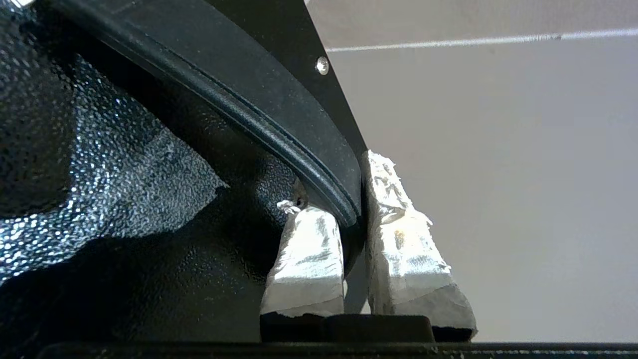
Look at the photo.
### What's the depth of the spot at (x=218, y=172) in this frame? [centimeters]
11.7

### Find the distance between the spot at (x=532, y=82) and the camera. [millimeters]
413

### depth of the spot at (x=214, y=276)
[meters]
0.117

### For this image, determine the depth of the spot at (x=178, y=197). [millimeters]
107

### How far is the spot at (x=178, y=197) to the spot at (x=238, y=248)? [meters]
0.031

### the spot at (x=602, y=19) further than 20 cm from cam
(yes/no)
yes

